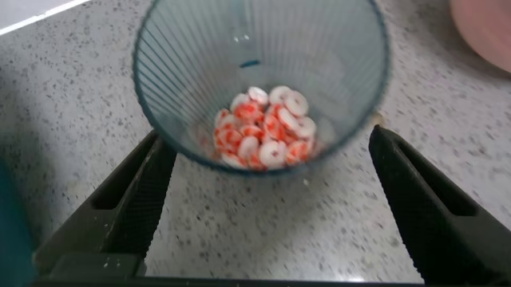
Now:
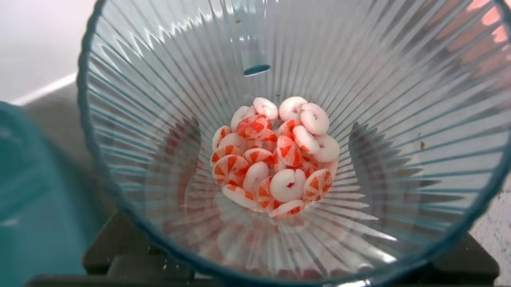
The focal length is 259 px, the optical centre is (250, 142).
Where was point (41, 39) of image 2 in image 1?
out of view
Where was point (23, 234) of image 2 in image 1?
out of view
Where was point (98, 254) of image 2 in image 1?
on the gripper
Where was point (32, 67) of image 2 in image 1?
out of view
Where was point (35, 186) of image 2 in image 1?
out of view
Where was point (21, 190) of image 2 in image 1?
out of view
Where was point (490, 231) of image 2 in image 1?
hidden
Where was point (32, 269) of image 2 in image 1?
out of view
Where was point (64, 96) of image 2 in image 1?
out of view
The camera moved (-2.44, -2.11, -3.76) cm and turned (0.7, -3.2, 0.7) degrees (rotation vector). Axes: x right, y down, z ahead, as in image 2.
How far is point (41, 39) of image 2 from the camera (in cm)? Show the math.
Match in image 1: out of view, so can't triangulate
Depth ~ 24.2 cm
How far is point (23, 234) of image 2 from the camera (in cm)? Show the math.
Match in image 1: out of view, so can't triangulate
Depth ~ 23.7 cm
